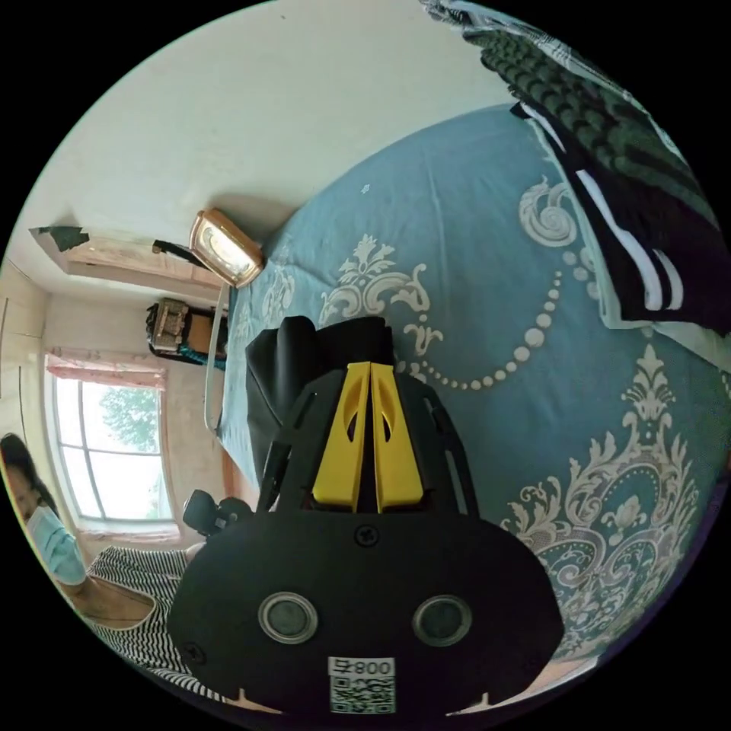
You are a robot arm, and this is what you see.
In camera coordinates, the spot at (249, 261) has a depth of 94.9 cm.
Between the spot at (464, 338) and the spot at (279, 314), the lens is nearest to the spot at (464, 338).
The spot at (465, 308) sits 31.1 cm from the camera.
